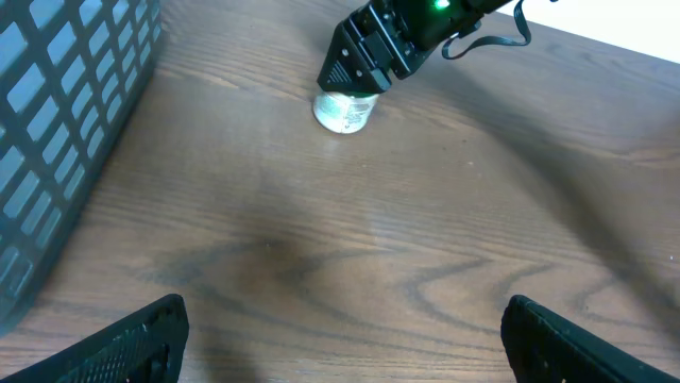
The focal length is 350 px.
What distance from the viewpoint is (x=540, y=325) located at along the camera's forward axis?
7.5cm

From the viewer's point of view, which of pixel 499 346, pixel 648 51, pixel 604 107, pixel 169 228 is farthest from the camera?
pixel 648 51

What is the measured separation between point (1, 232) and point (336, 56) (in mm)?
258

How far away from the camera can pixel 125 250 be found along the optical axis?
0.903 ft

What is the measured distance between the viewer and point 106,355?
0.221 feet

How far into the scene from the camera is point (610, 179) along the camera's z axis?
0.50m

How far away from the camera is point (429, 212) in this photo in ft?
1.24

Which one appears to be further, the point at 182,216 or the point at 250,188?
the point at 250,188

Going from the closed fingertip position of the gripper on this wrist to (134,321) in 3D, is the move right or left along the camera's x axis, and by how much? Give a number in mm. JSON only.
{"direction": "left", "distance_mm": 46}

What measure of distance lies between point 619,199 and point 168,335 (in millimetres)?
584

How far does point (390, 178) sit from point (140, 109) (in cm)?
26.9

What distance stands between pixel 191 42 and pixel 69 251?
10.66 inches

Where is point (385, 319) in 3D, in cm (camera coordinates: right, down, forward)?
(3.8, 11.3, 30.5)

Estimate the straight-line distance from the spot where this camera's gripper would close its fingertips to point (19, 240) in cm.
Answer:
20.3

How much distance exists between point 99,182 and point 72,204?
5.1cm

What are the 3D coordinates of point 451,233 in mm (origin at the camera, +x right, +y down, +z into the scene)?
(117, 45, 371)

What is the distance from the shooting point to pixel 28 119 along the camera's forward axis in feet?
0.58

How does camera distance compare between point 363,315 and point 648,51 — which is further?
point 648,51

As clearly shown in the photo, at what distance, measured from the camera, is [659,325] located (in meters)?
0.38

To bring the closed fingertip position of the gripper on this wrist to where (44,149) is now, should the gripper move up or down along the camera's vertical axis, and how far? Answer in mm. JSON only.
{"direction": "up", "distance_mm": 58}

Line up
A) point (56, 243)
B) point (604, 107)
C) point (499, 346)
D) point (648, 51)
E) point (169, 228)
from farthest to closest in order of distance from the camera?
point (648, 51)
point (604, 107)
point (499, 346)
point (169, 228)
point (56, 243)

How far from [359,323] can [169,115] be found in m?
0.28

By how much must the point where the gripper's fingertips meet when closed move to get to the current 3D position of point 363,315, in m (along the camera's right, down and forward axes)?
(0.020, 0.074, 0.206)

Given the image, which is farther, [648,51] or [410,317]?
[648,51]

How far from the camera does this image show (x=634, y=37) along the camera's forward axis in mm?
725

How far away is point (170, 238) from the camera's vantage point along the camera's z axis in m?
0.29

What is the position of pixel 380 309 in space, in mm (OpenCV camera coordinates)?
(34, 105, 308)
